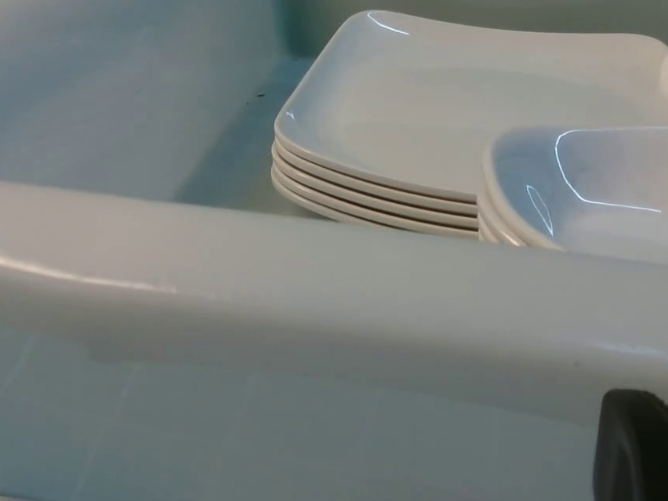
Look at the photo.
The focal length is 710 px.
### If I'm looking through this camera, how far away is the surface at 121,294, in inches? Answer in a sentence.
The surface at 121,294 lies at roughly 5.3in from the camera.

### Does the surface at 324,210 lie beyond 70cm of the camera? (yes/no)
No

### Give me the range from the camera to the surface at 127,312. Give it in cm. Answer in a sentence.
From where the picture was taken, the surface at 127,312 is about 13.5cm away.

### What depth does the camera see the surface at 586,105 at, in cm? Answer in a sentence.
From where the picture was taken, the surface at 586,105 is about 43.5cm away.

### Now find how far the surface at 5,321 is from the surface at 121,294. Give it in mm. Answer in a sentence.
As the crow flies, the surface at 121,294 to the surface at 5,321 is 28mm.

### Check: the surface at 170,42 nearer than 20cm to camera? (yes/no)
No

